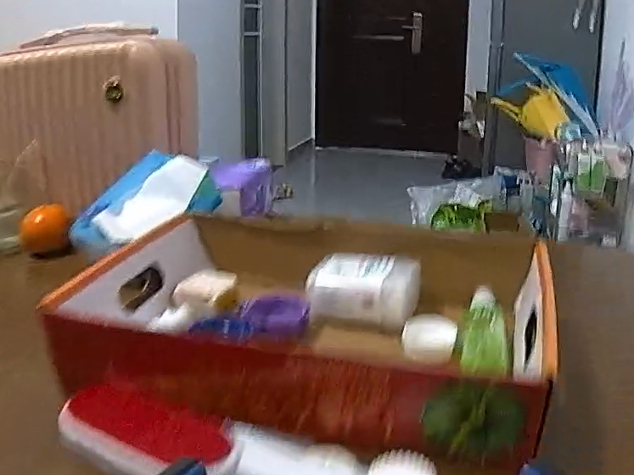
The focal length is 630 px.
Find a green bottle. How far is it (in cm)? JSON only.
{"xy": [485, 338], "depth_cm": 45.9}
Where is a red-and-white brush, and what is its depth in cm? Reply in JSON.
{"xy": [247, 455], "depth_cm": 32.9}
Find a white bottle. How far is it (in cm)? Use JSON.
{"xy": [363, 287], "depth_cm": 49.9}
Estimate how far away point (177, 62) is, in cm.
69.5
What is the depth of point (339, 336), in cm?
50.5
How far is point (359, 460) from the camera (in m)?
0.368
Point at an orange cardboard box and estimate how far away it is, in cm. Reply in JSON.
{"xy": [281, 379], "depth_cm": 35.5}
